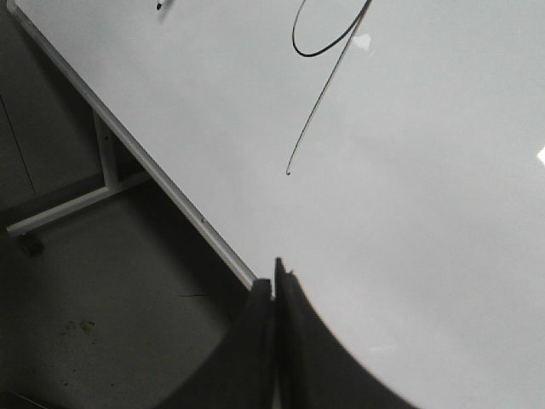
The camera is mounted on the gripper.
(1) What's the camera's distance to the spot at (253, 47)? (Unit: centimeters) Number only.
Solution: 45.8
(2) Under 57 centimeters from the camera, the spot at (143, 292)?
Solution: Nope
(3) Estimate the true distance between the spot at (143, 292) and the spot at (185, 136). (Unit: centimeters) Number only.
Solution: 78.4
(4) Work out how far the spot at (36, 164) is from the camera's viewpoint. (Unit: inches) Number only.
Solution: 42.5
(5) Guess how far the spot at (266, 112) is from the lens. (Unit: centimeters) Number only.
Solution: 44.8
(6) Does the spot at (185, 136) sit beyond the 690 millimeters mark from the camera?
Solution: Nope
